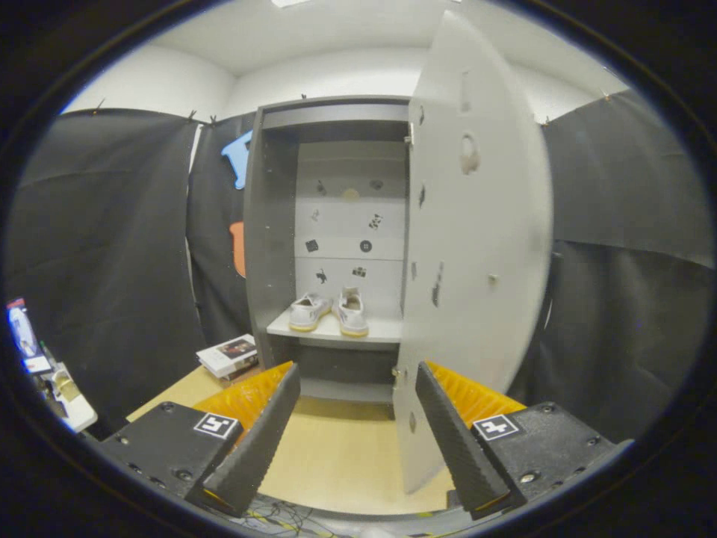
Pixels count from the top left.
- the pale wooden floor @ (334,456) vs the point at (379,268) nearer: pale wooden floor @ (334,456)
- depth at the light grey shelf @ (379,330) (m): 0.574
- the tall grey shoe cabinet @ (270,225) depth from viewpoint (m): 0.590
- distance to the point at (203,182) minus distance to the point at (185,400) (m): 0.415
